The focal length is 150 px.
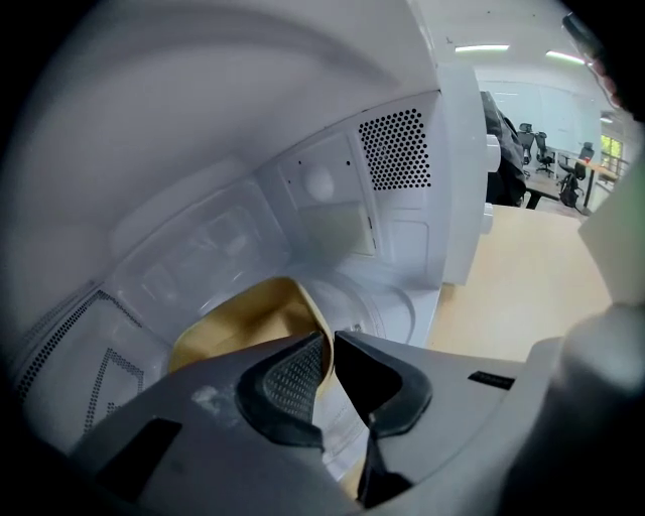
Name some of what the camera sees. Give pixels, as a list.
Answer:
- tan container (237,324)

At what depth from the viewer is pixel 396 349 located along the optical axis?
72mm
